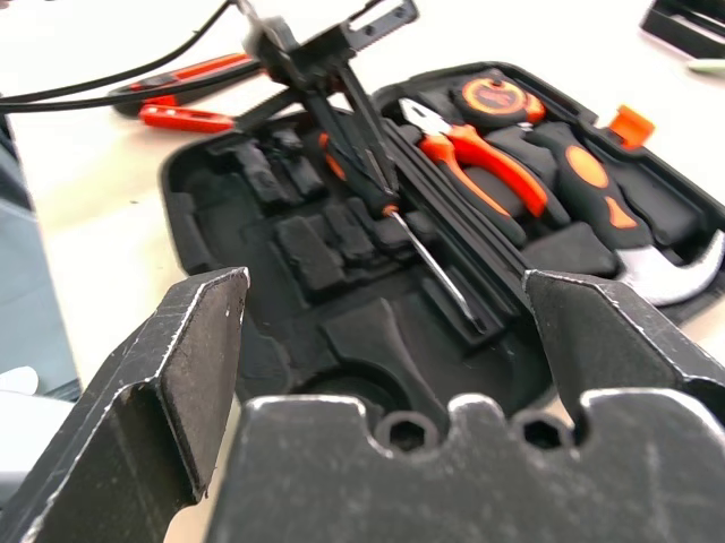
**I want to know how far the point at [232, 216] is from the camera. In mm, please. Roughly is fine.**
284 millimetres

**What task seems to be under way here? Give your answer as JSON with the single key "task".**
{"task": "a robot gripper picking up or putting away a screwdriver in a tool case"}

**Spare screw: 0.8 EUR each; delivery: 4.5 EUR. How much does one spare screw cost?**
0.8 EUR

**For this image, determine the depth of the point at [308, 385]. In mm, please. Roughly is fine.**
204 millimetres

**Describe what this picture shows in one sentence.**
An open black case of orange-and-black hand tools lies on a pale table, with a second gripper reaching in over a screwdriver and the camera's own dark gripper in the foreground.

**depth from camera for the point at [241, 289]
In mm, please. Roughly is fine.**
101 millimetres

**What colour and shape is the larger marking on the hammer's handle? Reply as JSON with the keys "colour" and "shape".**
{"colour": "orange", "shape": "oval"}

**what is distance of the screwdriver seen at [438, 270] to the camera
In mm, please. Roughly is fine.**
243 millimetres

